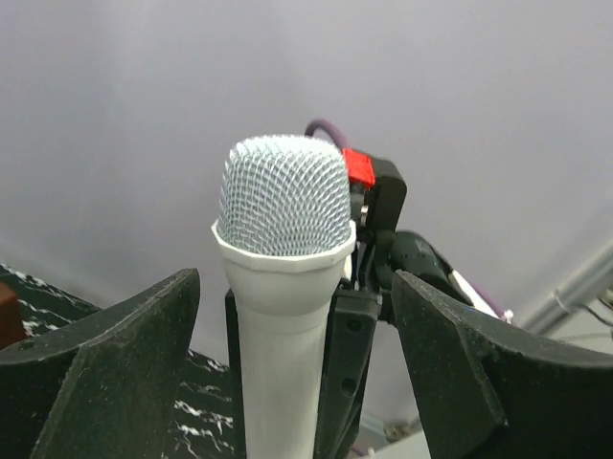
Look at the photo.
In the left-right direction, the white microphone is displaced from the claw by 3 millimetres to the left.
